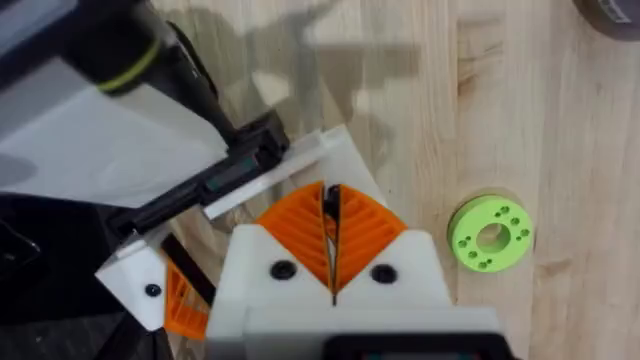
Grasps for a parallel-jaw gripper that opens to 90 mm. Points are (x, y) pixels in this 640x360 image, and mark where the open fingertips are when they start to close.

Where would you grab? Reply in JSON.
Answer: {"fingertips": [[487, 229], [524, 198]]}

